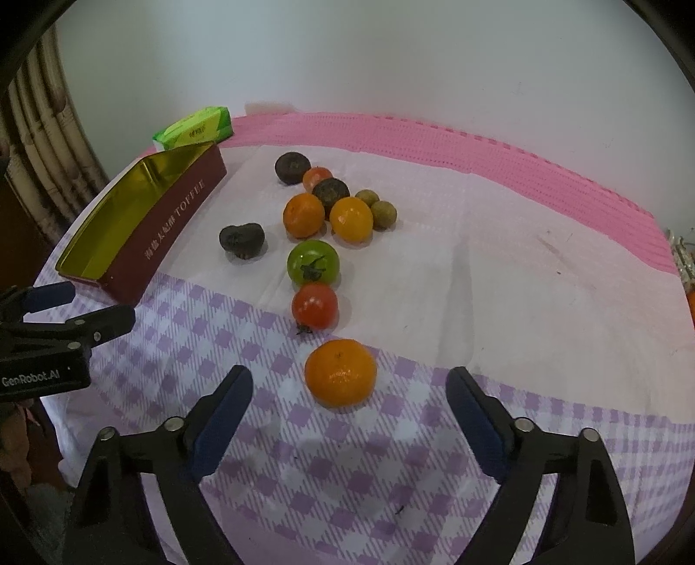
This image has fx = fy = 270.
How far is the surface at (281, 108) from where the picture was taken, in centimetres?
The surface at (281, 108) is at a depth of 43.2 cm.

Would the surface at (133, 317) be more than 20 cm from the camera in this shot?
no

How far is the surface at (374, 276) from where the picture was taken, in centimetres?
The camera is separated from the surface at (374, 276) by 20.9 cm.

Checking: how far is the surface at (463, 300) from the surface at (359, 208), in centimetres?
Measured point to point, the surface at (463, 300) and the surface at (359, 208) are 11.0 cm apart.

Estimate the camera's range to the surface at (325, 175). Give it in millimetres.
From the lens, the surface at (325, 175) is about 250 mm away.

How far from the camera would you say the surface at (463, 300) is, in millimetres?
The distance from the camera to the surface at (463, 300) is 193 mm.

